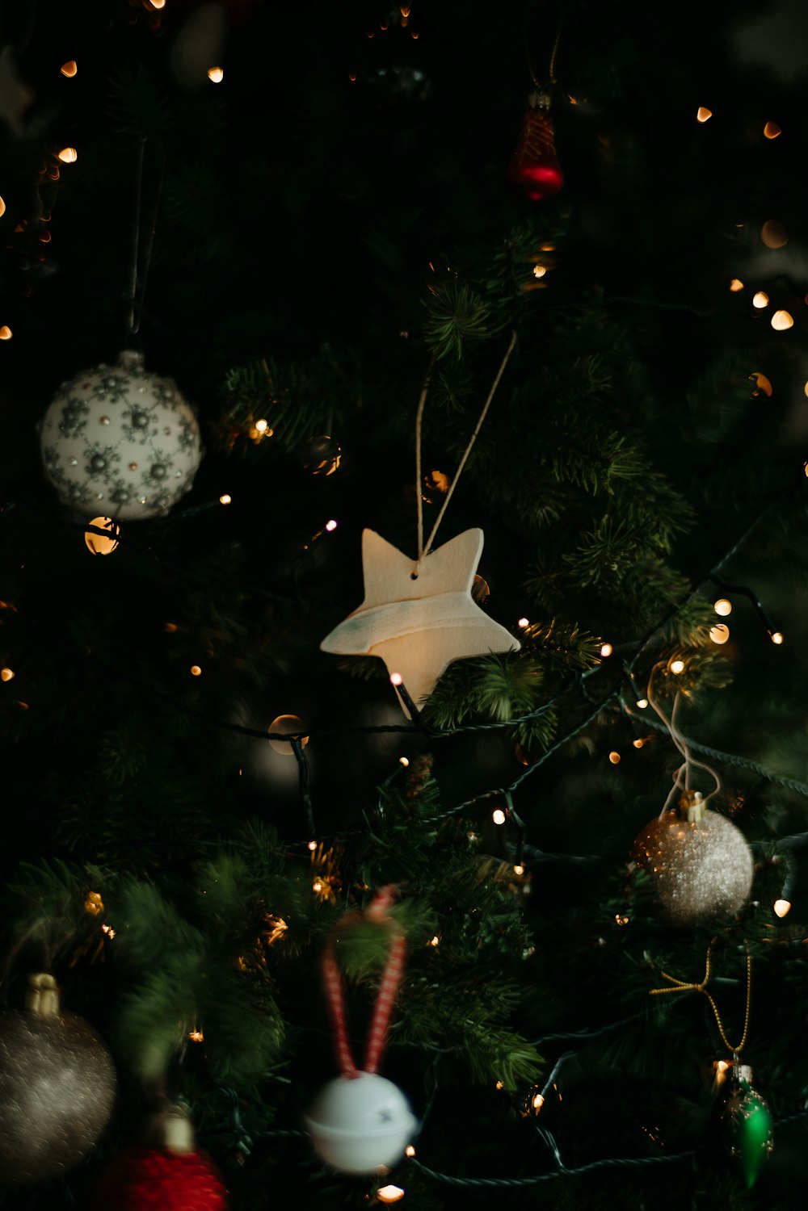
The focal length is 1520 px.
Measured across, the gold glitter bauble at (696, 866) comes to 5.9 centimeters.
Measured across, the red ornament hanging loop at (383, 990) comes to 2.9 centimeters.
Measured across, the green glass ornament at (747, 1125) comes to 2.2 centimeters.
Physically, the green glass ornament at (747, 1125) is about 5.7 centimeters in length.
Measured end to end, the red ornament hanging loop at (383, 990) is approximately 7.9 centimeters.
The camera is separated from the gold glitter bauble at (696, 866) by 72.1 centimeters.
